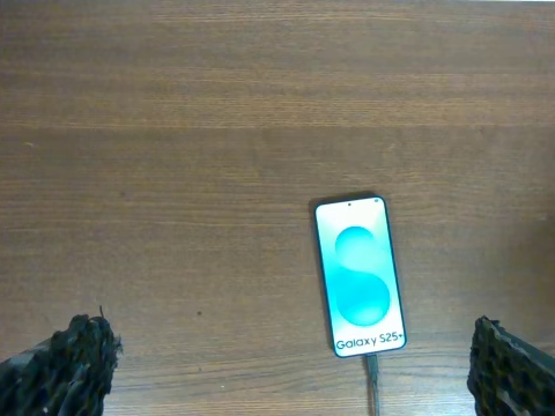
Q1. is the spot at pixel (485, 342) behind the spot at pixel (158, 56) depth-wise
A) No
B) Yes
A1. A

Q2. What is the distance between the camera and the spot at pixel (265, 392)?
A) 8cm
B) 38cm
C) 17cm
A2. B

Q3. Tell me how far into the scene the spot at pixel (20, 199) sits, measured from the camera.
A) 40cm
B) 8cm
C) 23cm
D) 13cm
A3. A

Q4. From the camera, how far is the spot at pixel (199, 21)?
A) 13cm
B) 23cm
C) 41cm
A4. C

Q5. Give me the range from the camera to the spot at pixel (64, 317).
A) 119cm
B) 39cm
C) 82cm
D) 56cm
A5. B

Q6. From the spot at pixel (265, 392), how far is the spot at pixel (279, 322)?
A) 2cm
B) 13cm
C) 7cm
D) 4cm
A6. C

